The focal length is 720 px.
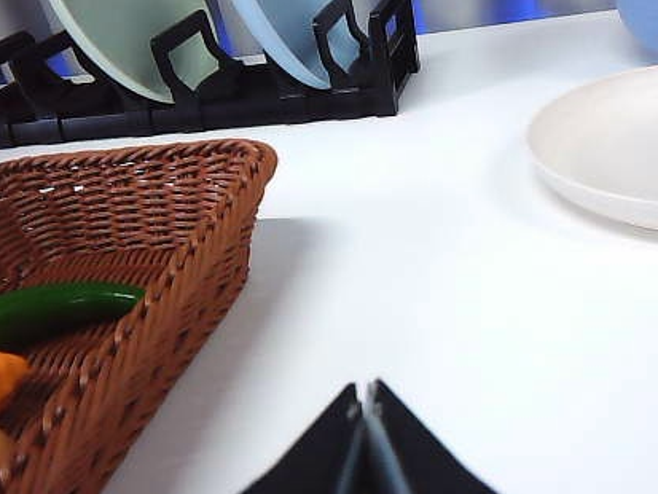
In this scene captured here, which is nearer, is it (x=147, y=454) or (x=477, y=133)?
(x=147, y=454)

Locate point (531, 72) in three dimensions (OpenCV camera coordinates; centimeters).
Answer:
(17.1, -14.8, 60.4)

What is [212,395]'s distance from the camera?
32.0 cm

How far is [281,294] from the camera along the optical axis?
15.06 inches

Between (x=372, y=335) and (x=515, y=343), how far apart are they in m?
0.07

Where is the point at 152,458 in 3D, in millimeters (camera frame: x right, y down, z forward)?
(-71, 86, 294)

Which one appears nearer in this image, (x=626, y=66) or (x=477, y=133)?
(x=477, y=133)

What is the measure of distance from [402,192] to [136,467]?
24.3cm

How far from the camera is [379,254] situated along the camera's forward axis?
39.9 centimetres

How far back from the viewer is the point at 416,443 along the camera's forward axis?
0.10 meters

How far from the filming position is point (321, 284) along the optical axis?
384 mm

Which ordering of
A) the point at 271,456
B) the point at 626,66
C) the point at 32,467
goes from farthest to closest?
the point at 626,66 → the point at 271,456 → the point at 32,467

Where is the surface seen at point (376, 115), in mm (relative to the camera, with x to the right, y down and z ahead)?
(39, -107, 583)

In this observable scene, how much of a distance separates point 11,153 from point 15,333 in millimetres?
384

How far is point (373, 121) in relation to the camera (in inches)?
22.71

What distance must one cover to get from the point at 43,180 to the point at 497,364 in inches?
11.31

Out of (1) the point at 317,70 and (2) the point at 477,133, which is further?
(1) the point at 317,70

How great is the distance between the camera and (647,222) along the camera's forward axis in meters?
0.34

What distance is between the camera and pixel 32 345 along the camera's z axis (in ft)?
1.15

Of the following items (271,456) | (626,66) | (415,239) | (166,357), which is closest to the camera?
(271,456)

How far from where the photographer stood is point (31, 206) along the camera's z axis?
435mm

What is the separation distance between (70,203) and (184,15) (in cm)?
31.8

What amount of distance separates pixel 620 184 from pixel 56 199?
32.8cm
